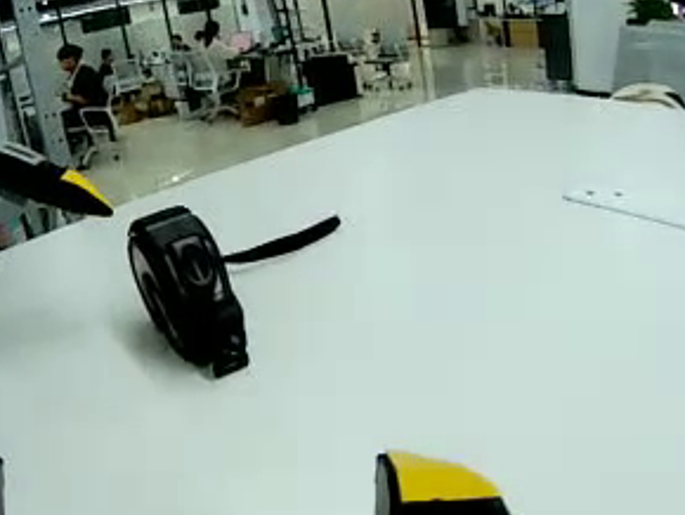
Measured from the camera, the spot at <27, 466> is 21.1 centimeters away.
The range from the camera to the spot at <395, 57> is 524.6 centimeters.
When the spot at <598, 150> and the spot at <483, 346> are compared by distance to the camera, the closer is the spot at <483, 346>.
The camera is separated from the spot at <256, 296> by 36.8 centimeters.
Along the camera's viewing axis, the spot at <329, 27> is 532.0 centimeters out.
Measured point to point, the spot at <256, 296> and the spot at <57, 357> are 15.2 centimeters apart.
The z-distance from the camera to the spot at <57, 357> is 30.5 centimeters.
